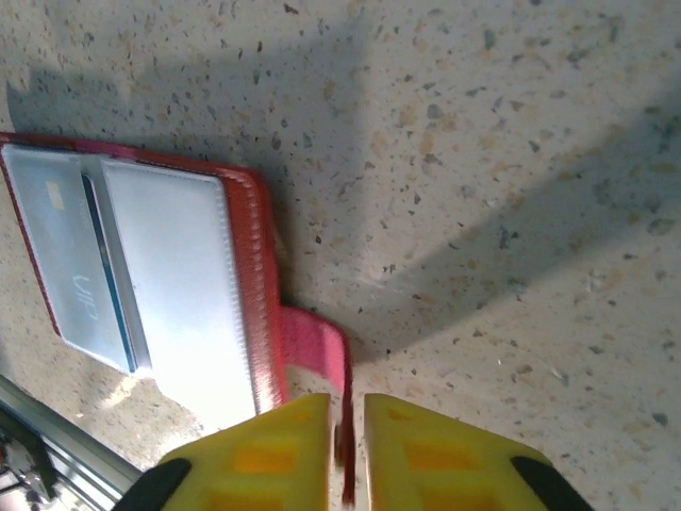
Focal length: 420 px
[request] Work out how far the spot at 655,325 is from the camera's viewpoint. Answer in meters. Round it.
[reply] 0.08 meters
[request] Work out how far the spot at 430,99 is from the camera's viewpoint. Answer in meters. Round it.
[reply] 0.08 meters
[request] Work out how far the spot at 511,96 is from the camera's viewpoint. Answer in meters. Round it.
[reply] 0.08 meters
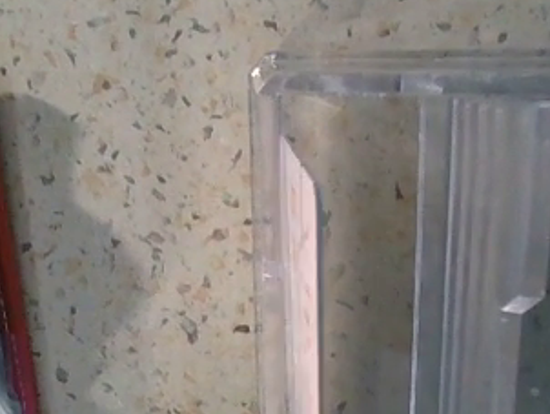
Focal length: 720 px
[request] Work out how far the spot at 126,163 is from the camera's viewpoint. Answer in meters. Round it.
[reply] 0.15 meters
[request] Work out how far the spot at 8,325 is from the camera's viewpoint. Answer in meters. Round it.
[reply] 0.16 meters
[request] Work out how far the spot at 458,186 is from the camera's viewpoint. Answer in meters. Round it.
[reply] 0.13 meters
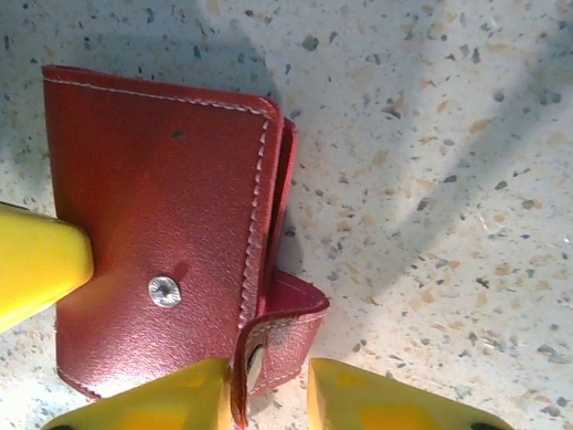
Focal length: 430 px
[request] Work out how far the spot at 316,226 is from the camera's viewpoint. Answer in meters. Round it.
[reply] 0.11 meters
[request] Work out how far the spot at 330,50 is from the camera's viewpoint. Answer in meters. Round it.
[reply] 0.10 meters
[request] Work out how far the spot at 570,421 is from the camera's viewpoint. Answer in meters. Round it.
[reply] 0.10 meters
